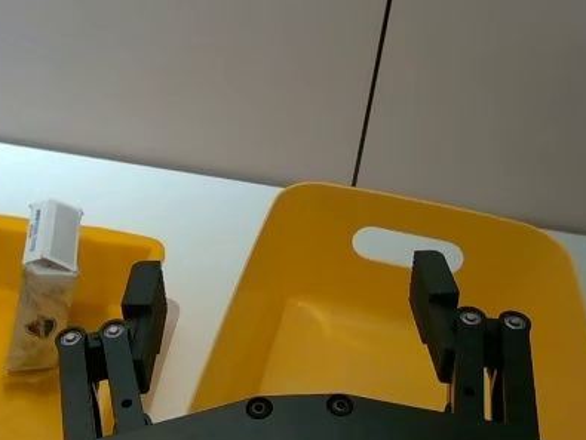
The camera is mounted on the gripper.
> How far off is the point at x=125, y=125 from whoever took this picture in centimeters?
Approx. 58.9cm.
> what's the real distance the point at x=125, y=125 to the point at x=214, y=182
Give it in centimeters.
Approx. 11.0cm.
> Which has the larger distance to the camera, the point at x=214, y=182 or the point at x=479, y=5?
The point at x=214, y=182.
